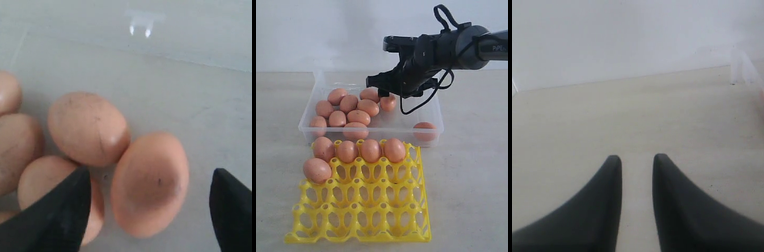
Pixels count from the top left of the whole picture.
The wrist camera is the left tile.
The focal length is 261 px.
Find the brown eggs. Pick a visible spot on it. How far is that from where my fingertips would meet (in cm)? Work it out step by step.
Where the fingertips would meet: pixel (152, 185), depth ≈ 12.0 cm
Brown eggs: pixel (150, 183), depth ≈ 13.2 cm
Forward = object depth − fingertip depth = 13.2 − 12.0 = 1.2 cm
Right of the fingertips ≈ -0.1 cm
Down from the fingertips ≈ 0.2 cm
Straight-line distance = √(forward² + right² + down²) = √(1.2² + (-0.1)² + 0.2²) = 1.2 cm
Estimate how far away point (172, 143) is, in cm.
14.4
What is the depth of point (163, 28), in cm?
21.4
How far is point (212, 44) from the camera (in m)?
0.201
